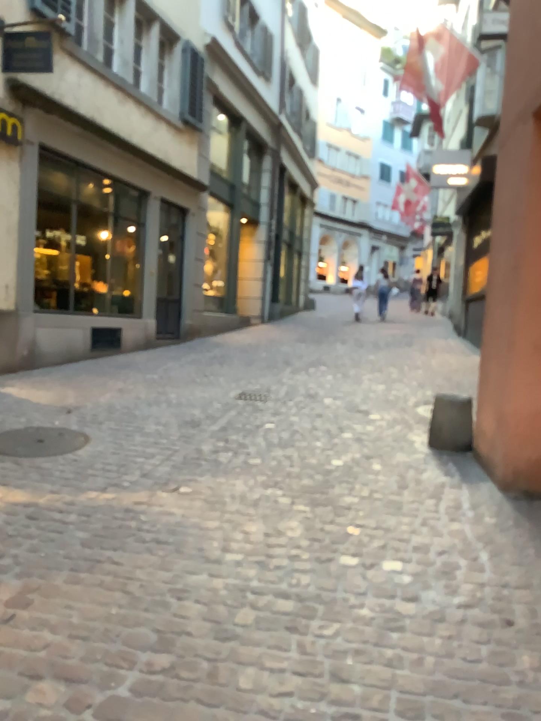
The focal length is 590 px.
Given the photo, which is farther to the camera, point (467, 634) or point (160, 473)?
point (160, 473)

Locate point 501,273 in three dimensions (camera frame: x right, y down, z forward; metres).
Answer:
(1.53, -0.52, 3.88)

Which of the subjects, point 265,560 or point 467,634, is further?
point 265,560

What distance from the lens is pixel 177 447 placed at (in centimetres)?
426

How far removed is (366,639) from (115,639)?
34.4 inches

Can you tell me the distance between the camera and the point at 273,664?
6.31 ft

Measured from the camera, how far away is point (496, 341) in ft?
12.9

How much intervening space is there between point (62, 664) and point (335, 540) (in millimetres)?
1347

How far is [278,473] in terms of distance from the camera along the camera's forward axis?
3.77m

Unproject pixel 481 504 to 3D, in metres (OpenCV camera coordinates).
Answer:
(1.19, 0.85, 3.30)

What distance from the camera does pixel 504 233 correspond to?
152 inches

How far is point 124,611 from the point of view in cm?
221

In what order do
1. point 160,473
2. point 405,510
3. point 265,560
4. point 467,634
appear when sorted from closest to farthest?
point 467,634 < point 265,560 < point 405,510 < point 160,473

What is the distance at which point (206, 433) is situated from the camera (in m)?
4.62

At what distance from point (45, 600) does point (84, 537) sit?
54 centimetres

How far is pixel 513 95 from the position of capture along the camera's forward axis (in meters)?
3.78

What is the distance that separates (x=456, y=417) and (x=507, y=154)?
1834 millimetres

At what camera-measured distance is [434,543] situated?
280 centimetres

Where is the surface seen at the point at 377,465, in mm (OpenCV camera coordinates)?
(721, 747, 3926)

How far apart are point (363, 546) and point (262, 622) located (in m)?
0.77

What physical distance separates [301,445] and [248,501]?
111 cm

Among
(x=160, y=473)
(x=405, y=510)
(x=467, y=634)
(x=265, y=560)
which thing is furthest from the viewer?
(x=160, y=473)
